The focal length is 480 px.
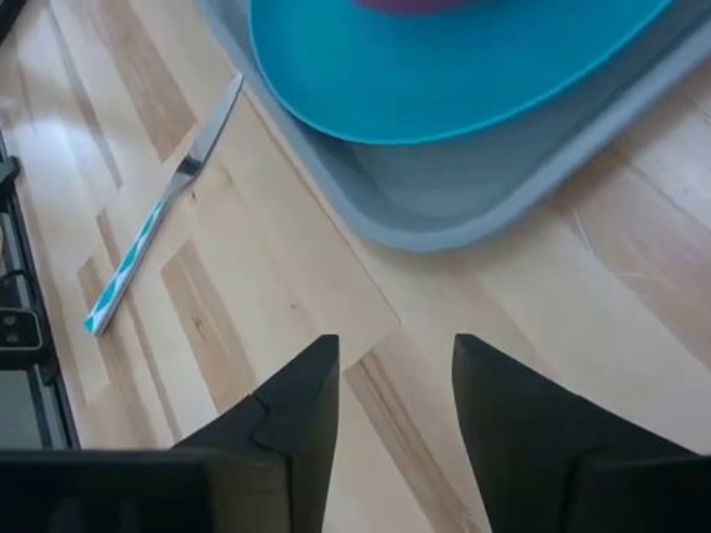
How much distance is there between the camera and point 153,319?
352 millimetres

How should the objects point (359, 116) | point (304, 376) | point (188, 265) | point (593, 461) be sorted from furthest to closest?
point (188, 265)
point (359, 116)
point (304, 376)
point (593, 461)

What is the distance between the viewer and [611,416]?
6.8cm

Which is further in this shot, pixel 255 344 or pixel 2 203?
pixel 2 203

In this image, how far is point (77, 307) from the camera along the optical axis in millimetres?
409

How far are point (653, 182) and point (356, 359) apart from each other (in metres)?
0.160

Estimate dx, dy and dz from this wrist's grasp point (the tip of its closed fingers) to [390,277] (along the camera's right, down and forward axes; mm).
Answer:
(9, -13, 146)

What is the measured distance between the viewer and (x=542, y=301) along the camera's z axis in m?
0.214

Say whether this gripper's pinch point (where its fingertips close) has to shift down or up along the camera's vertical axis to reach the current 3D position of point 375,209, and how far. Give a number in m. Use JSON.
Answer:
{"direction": "up", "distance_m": 0.049}

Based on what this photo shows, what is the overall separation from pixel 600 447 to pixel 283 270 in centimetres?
24.7

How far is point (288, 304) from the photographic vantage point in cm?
28.8

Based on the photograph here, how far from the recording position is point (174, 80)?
0.391 metres

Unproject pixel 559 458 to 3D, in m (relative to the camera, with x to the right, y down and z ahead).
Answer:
(0.026, 0.025, 0.062)

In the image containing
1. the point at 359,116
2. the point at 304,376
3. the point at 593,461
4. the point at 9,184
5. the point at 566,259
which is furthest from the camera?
the point at 9,184

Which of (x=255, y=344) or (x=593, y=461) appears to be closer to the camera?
(x=593, y=461)

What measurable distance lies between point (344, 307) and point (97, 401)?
237 millimetres

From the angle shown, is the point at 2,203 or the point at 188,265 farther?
the point at 2,203

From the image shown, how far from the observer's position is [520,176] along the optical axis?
8.86 inches

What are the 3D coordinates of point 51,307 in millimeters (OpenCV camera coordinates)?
(-279, 37, 433)

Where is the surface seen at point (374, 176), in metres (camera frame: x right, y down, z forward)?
(0.010, -0.050, 0.268)

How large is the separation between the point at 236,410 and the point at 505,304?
176 millimetres

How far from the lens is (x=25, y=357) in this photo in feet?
1.301

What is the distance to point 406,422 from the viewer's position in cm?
23.7

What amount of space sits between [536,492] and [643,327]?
0.502ft

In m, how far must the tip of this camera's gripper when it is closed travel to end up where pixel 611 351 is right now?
0.130

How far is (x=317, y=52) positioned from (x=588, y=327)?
0.215m

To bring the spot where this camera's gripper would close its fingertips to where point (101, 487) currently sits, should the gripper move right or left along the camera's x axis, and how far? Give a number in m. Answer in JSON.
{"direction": "left", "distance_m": 0.028}
